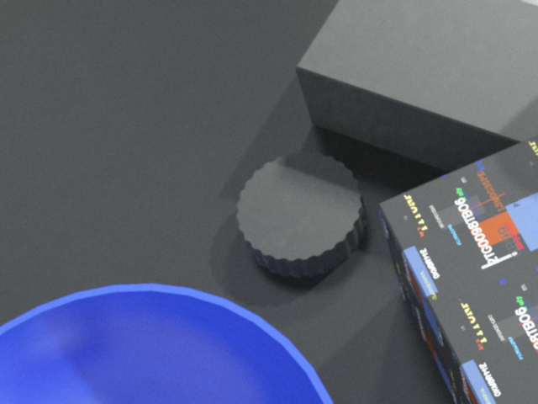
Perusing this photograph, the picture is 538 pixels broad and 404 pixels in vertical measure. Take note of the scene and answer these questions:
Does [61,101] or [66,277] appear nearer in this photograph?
[66,277]

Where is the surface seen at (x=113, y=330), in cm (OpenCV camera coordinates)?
(-6.2, 5.1, 56.4)

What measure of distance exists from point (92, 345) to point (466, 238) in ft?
0.526

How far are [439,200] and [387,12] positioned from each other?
0.119m

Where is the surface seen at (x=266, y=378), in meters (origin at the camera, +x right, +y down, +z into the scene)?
(-0.001, 0.068, 0.541)

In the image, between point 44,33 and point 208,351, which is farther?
point 44,33

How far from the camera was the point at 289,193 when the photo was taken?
598 millimetres

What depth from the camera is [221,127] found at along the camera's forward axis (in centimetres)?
64.3

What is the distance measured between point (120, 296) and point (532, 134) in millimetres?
175

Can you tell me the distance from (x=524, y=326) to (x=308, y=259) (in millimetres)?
122

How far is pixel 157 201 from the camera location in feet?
2.062

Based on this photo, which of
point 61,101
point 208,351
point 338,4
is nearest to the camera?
point 208,351

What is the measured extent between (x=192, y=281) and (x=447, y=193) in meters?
0.135

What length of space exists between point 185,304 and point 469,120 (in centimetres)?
13.5

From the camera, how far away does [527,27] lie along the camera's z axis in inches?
23.00

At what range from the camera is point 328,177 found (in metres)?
0.599

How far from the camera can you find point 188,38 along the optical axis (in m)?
0.676

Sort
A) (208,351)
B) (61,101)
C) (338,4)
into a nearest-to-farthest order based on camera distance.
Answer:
(208,351)
(338,4)
(61,101)

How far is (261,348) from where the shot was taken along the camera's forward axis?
0.539m

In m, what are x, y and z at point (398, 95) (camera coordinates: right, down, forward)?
(0.053, -0.044, 0.579)

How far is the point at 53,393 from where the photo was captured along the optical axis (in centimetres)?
56.8

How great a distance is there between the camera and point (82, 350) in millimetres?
567
